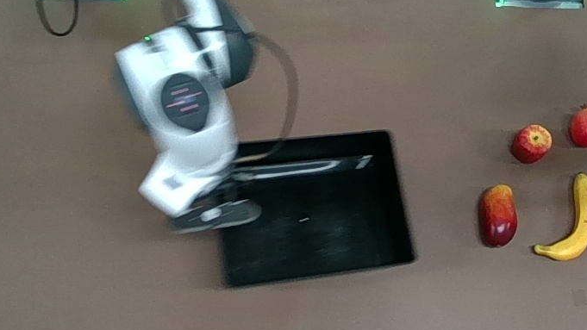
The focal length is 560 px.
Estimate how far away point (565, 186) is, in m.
1.12
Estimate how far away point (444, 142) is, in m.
1.14
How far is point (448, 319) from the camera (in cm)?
103.1
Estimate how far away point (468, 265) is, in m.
1.06
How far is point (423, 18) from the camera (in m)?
1.24
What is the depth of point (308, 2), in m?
1.24
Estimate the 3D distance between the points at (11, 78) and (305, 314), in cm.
79.5
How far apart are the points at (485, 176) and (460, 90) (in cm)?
19.7
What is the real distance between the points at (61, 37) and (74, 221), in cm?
42.5
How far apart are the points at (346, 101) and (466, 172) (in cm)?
28.5
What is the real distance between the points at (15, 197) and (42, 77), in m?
0.27
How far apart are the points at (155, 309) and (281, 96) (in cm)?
49.8
